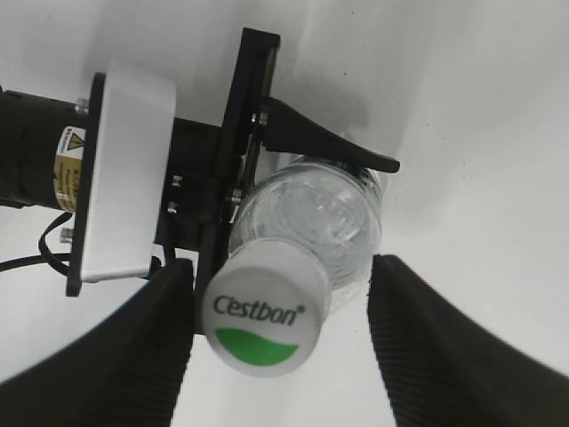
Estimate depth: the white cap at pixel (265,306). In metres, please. 0.10
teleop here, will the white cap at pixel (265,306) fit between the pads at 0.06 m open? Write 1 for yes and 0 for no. 1
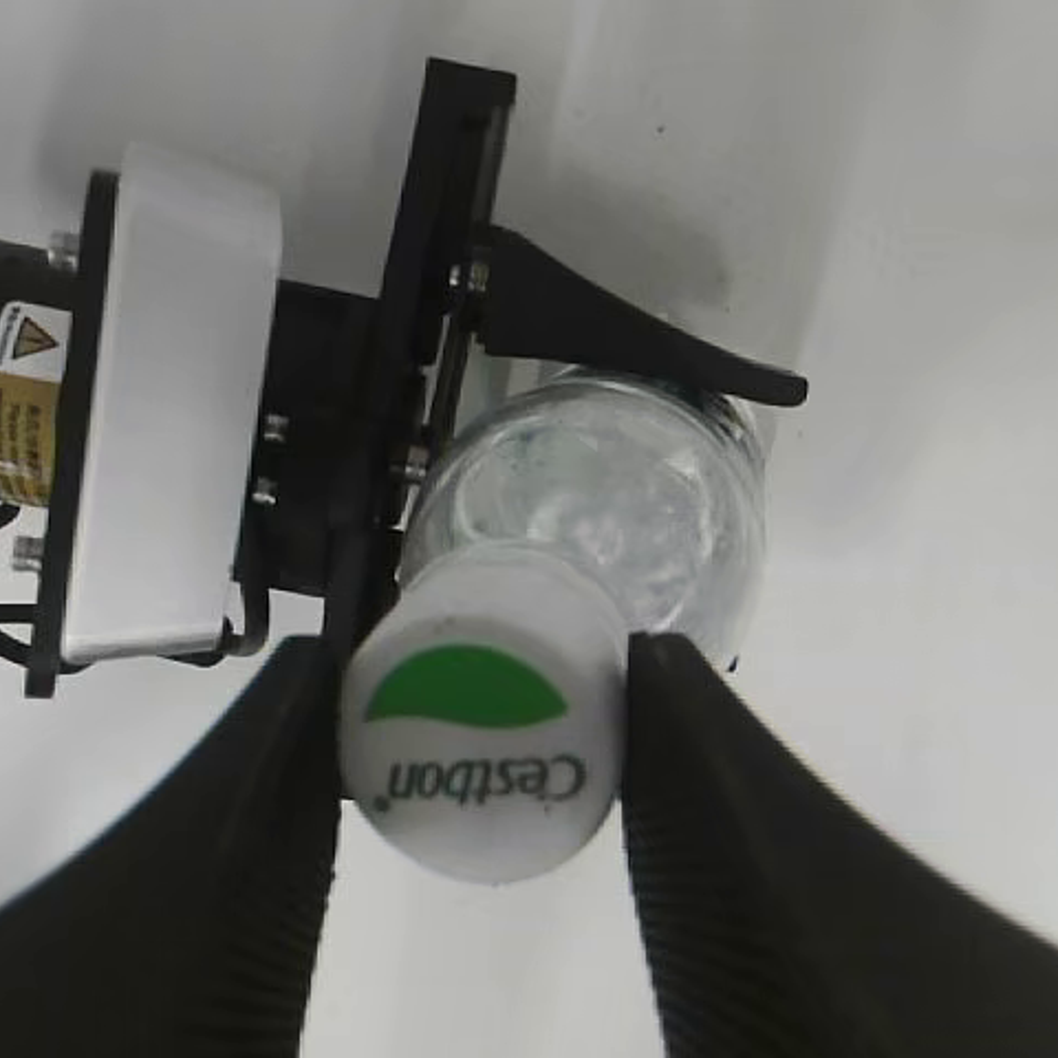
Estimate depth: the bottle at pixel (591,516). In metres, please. 0.16
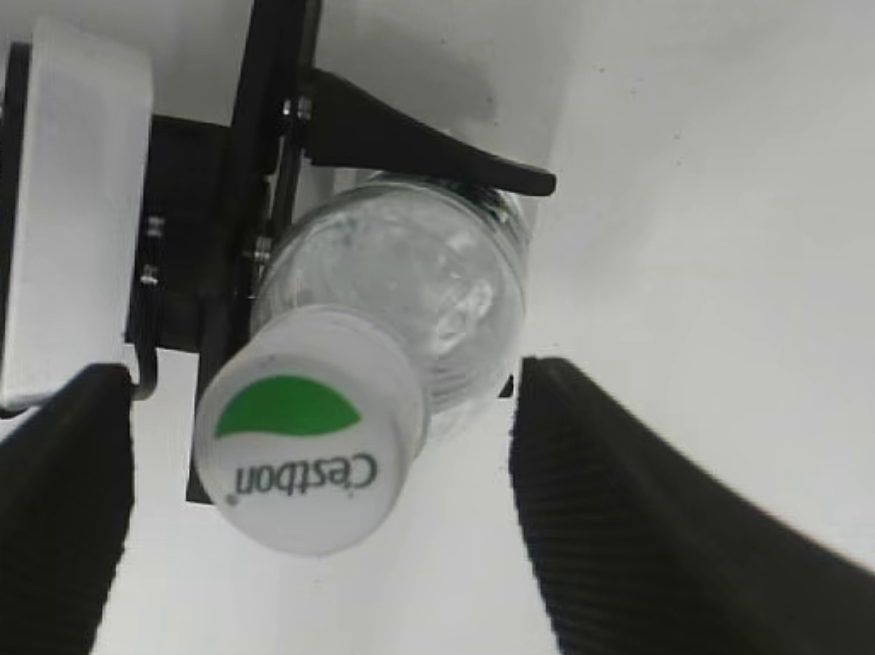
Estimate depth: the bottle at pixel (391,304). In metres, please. 0.16
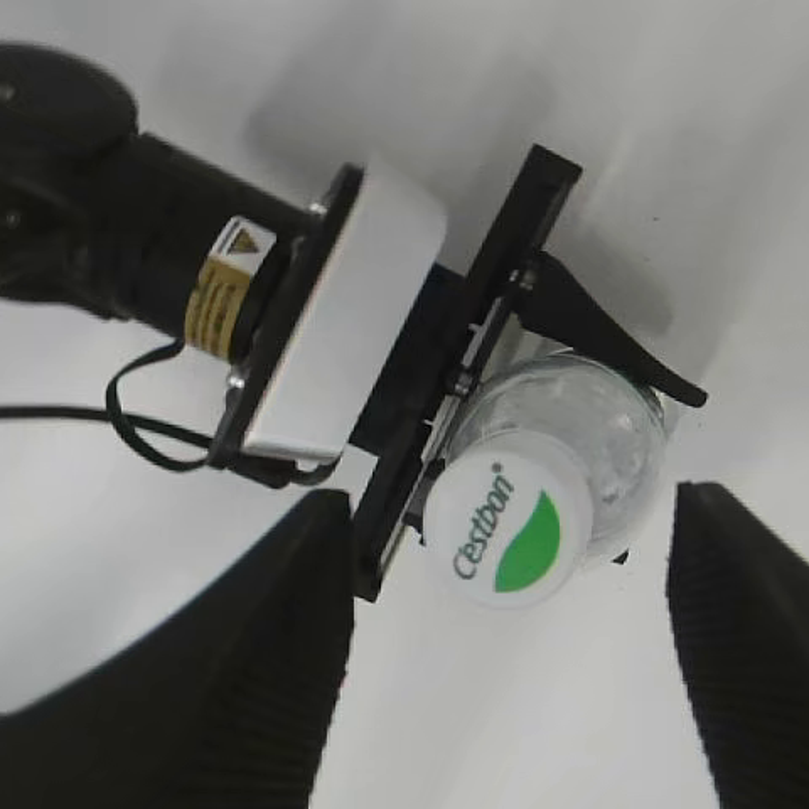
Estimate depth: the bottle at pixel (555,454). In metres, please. 0.15
